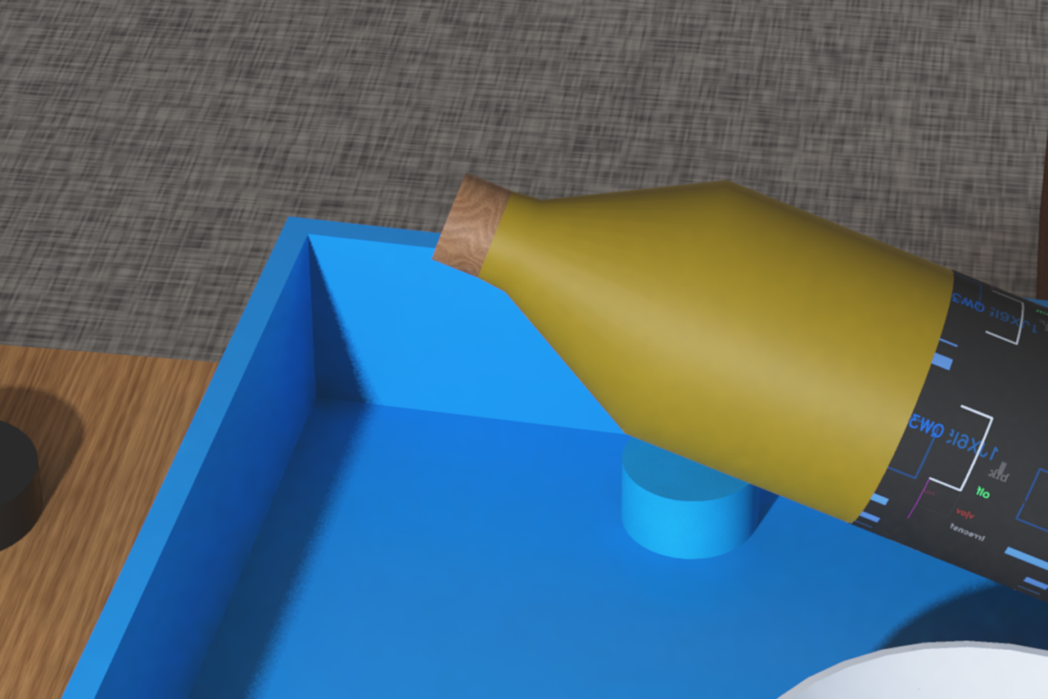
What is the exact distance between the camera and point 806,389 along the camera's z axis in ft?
3.51

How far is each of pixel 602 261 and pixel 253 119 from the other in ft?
6.98

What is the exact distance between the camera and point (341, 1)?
3357 mm

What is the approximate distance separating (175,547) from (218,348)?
180.2 centimetres

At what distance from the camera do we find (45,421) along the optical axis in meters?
1.26

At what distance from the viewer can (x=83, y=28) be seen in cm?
331.9

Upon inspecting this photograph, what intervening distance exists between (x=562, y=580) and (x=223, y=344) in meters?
1.74

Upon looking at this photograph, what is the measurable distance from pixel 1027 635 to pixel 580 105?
6.795 ft

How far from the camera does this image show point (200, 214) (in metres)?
3.06

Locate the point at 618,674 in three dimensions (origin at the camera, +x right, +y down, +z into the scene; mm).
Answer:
(31, 107, 1141)

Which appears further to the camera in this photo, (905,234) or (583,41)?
(583,41)

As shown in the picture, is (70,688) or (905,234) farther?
(905,234)

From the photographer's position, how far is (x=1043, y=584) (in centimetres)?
109.3

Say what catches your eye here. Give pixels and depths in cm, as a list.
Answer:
- cylinder [684,504]: 117.6 cm

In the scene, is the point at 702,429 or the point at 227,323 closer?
the point at 702,429

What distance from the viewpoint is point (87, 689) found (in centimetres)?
102.9

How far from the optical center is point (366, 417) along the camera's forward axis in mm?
1256

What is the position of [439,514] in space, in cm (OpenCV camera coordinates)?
(-3.0, 5.8, 121.1)
